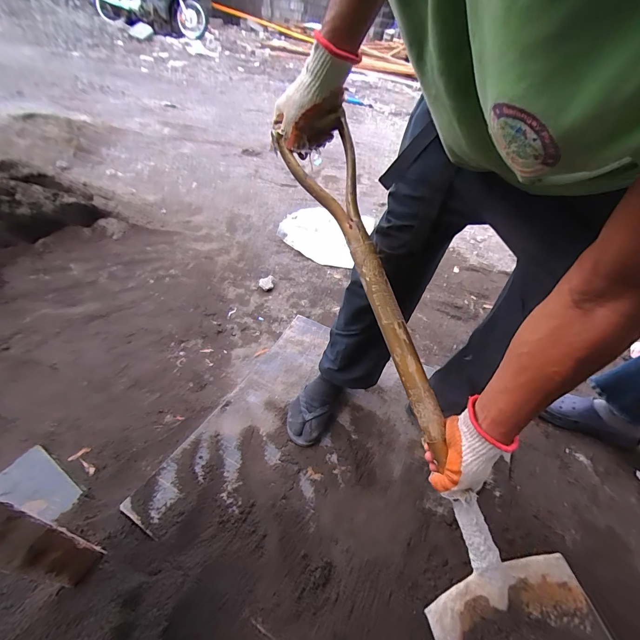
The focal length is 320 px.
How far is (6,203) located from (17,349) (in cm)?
51.1

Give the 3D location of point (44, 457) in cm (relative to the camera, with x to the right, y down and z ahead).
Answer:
(-60.7, 30.4, 71.3)

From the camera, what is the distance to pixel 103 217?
127.9 cm

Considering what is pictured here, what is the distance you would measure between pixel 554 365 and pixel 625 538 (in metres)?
0.64

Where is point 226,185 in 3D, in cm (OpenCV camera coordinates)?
(-50.9, -73.2, 176.3)

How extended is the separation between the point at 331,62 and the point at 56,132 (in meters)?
2.00

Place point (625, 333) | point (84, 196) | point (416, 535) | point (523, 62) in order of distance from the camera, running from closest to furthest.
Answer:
point (523, 62) → point (625, 333) → point (416, 535) → point (84, 196)

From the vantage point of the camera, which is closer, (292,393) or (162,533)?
(162,533)

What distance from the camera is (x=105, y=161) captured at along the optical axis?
1.66 meters

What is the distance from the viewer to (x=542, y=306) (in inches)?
13.25

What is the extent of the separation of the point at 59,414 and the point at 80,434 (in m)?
0.09

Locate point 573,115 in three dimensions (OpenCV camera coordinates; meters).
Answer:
(0.131, -0.106, 0.168)

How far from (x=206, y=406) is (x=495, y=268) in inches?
51.21

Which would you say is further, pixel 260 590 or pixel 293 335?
pixel 293 335

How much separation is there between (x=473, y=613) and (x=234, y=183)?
1916 millimetres

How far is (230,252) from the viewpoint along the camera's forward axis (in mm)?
1336

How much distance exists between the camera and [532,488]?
72.2 centimetres

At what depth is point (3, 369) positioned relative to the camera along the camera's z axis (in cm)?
88.0

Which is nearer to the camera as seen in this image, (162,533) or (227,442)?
(162,533)

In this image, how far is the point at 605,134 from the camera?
16.6 centimetres

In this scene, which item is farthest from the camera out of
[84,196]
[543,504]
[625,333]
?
[84,196]

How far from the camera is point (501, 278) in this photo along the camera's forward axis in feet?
4.44

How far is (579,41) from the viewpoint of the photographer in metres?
0.14
